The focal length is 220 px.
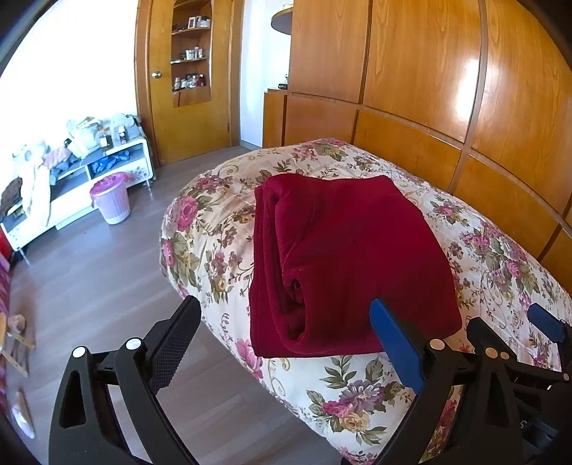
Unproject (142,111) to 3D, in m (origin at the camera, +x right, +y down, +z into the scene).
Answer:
(-1.193, -1.074, 1.312)

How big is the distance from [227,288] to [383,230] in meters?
0.21

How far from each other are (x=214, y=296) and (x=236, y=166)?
24.3 cm

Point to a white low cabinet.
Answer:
(72, 193)

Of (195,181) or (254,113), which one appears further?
(254,113)

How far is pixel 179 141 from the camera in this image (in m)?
1.74

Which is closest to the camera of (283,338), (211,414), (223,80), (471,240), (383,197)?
(283,338)

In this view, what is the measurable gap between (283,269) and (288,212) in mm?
66

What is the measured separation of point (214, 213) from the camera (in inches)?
13.00

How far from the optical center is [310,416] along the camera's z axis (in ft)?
0.64

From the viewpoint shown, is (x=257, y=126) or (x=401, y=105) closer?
(x=401, y=105)

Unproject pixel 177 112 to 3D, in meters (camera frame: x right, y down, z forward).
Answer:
(-0.956, -1.133, 1.543)

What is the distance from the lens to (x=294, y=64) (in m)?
0.72

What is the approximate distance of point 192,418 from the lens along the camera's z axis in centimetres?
48.8

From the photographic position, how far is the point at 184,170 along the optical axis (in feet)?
5.63

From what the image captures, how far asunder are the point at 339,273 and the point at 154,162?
2.11 meters

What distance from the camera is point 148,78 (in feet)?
3.83

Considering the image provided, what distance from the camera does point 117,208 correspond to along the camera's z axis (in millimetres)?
1093

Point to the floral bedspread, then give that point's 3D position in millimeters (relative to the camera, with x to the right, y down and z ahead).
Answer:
(358, 393), at (68, 144, 164)
